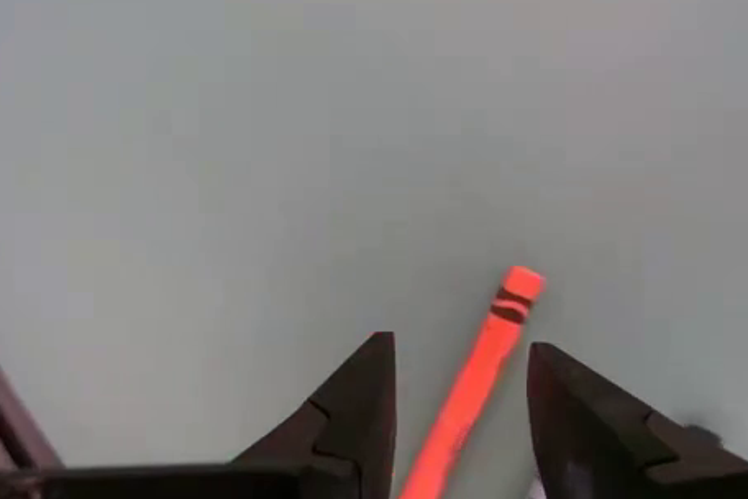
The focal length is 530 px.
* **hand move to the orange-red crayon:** Right by 0.015 m, up by 0.009 m, forward by 0.022 m
